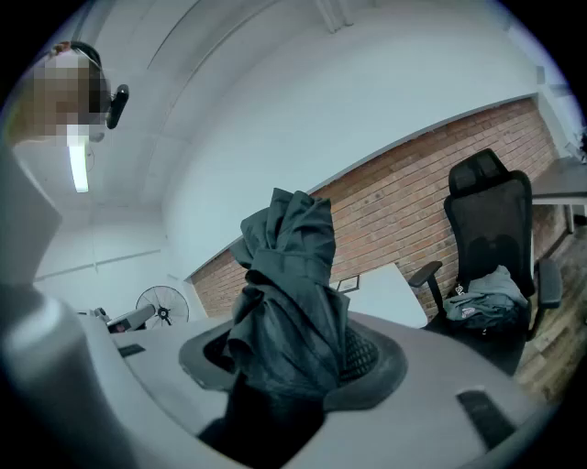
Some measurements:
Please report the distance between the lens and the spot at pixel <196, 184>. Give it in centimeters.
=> Estimated at 142.0 centimeters.
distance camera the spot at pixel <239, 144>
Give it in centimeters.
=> It's 105.1 centimeters away.
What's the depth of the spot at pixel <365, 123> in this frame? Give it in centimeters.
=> Somewhere near 63.3 centimeters.
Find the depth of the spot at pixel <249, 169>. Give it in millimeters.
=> Roughly 1039 millimeters.
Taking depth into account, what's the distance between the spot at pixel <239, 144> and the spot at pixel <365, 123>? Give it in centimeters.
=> About 100.8 centimeters apart.
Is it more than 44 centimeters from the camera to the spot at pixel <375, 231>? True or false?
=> True.
